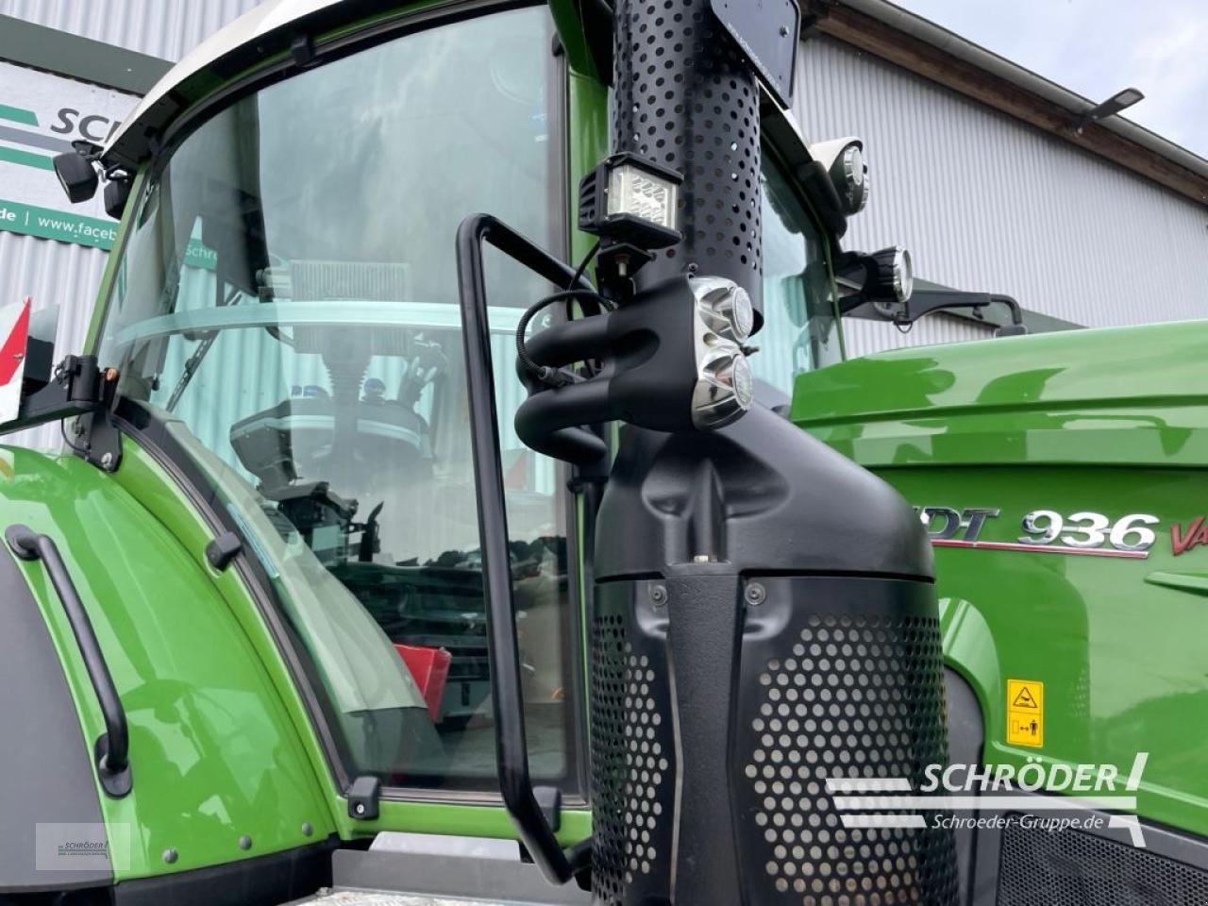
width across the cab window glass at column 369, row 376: 2.5 ft
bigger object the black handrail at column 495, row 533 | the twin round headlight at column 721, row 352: the black handrail
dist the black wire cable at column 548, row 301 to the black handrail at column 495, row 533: 1.2 ft
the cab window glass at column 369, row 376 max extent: 4.6 ft
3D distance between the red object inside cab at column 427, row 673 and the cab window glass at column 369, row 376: 1.9 ft
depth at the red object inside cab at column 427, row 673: 8.8 ft
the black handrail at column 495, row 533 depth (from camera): 7.0 ft
